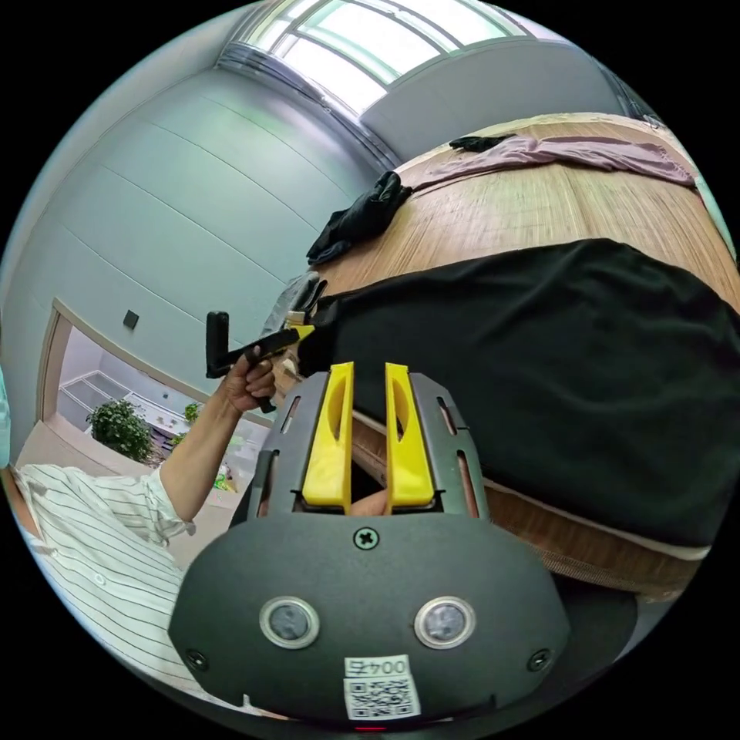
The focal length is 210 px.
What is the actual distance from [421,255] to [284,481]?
558 millimetres

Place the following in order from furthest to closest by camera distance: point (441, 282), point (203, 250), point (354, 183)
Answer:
point (354, 183) → point (203, 250) → point (441, 282)

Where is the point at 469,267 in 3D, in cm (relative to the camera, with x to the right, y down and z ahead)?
(16.6, -18.1, 31.3)

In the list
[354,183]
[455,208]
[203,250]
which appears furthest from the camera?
[354,183]

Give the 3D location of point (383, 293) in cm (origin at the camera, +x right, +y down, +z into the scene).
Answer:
(2.9, -17.8, 44.8)

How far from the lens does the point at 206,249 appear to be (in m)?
1.28

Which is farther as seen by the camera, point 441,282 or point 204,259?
point 204,259

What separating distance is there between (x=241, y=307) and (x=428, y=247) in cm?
168.9

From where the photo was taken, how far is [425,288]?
0.37 m

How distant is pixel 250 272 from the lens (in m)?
1.56

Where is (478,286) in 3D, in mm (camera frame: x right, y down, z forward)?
(170, -139, 297)

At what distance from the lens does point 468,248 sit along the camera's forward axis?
380 millimetres

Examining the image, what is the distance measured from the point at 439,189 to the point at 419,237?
315 mm

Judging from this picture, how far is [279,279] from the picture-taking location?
1723 millimetres

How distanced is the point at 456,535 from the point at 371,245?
86.0 centimetres

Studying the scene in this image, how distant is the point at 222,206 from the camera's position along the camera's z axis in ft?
4.04

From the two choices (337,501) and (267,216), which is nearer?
(337,501)

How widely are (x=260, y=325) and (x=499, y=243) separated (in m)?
1.85

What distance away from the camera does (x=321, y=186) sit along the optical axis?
165.6cm

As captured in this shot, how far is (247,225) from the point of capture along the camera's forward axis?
4.664ft

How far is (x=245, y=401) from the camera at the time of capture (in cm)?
34.8

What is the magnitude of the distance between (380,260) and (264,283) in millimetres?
1478

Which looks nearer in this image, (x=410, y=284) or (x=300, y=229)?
(x=410, y=284)
